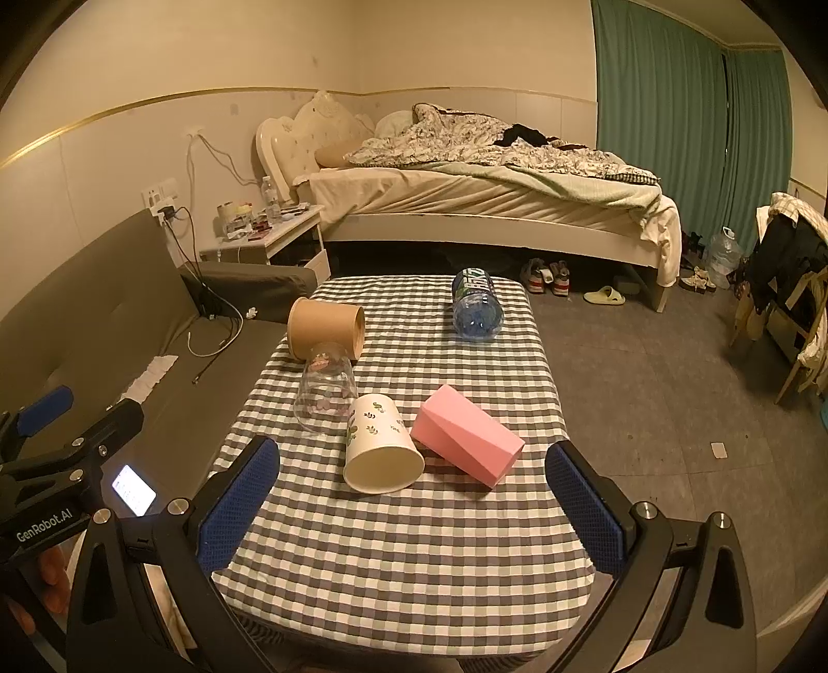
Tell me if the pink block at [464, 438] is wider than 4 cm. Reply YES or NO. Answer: YES
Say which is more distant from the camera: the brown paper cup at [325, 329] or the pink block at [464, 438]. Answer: brown paper cup
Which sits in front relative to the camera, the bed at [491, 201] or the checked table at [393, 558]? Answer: checked table
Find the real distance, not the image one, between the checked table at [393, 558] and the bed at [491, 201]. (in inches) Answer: 54.6
